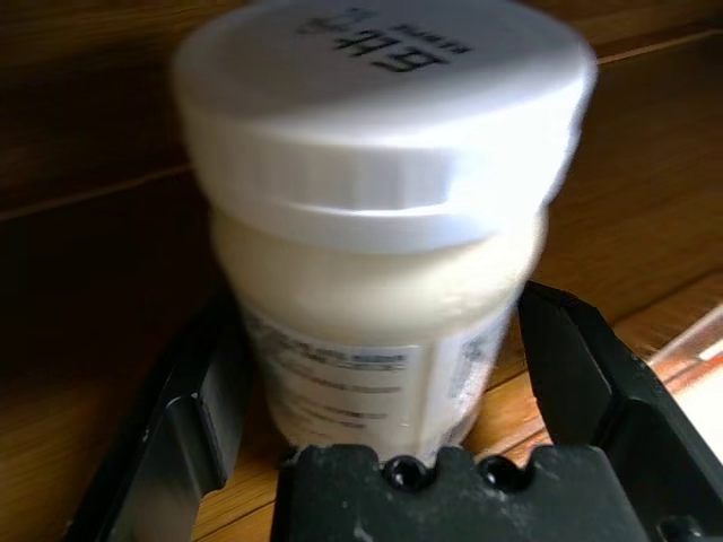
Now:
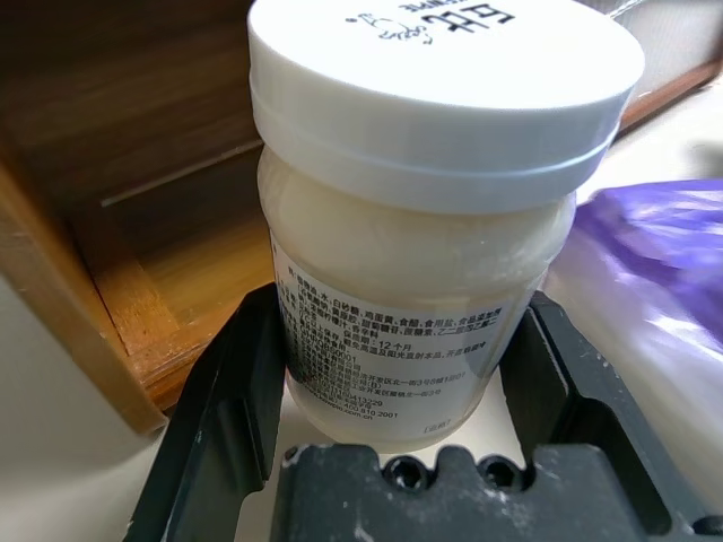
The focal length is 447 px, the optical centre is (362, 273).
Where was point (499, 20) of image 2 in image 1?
moved
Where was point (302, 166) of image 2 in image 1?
moved
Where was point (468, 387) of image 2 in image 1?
moved
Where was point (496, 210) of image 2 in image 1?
moved
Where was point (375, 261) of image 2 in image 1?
moved
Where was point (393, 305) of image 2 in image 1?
moved
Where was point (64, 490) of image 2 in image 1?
out of view
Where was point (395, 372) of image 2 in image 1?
moved
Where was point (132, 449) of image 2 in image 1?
out of view
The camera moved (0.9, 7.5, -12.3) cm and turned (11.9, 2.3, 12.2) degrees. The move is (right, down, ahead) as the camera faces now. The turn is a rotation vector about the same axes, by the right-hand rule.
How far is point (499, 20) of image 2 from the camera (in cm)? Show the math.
In image 1: it moved, so can't triangulate
Estimated depth ≈ 6.7 cm
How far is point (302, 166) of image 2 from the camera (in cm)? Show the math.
In image 1: it moved, so can't triangulate
Estimated depth ≈ 5.8 cm
